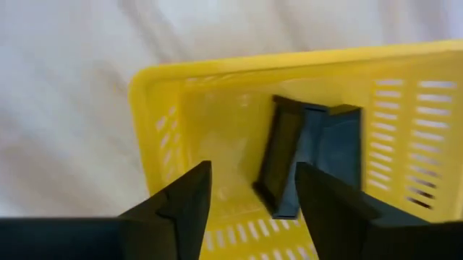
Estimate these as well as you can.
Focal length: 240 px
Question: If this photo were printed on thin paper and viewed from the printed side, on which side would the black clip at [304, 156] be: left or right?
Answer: right

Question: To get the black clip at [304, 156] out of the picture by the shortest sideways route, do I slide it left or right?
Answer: right

